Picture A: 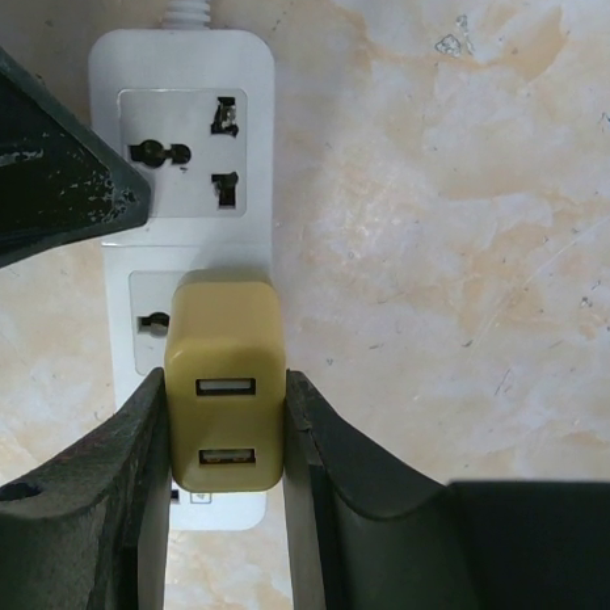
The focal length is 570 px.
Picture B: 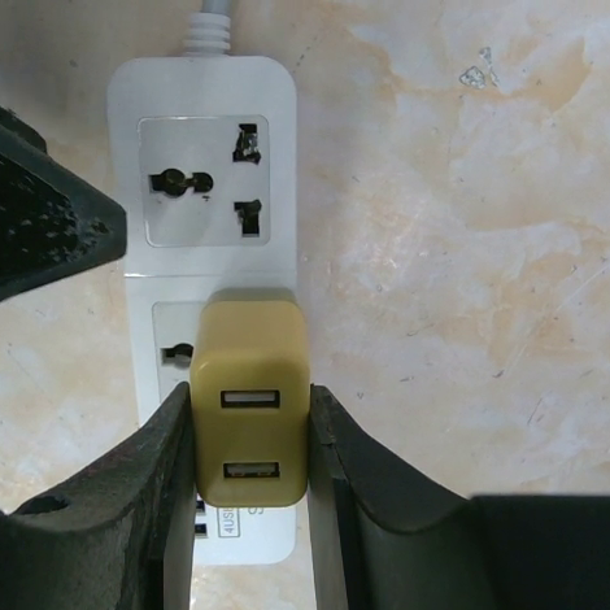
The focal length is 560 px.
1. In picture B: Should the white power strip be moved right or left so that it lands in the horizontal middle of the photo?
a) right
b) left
a
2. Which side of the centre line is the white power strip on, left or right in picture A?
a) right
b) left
b
